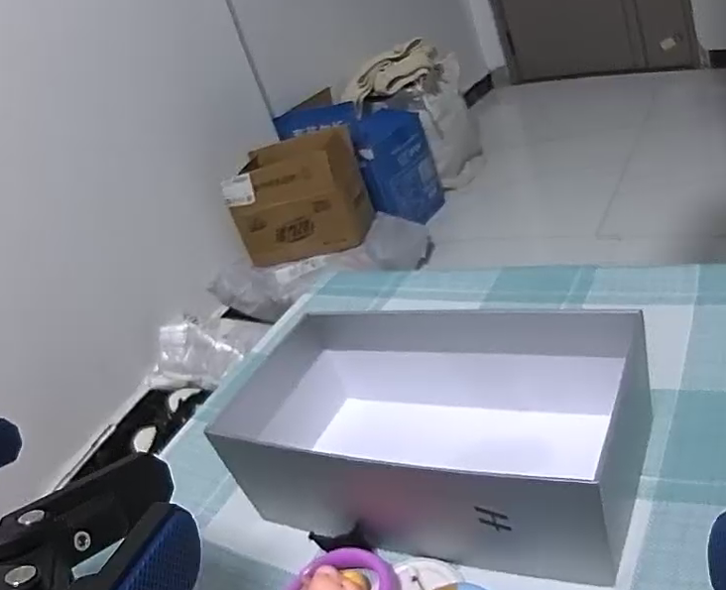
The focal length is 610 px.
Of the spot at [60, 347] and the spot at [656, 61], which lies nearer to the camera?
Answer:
spot at [60, 347]
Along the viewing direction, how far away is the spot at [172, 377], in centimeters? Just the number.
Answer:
121
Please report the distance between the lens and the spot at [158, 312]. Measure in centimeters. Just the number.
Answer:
125
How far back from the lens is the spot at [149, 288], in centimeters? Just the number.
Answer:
123
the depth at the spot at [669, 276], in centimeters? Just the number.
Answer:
36
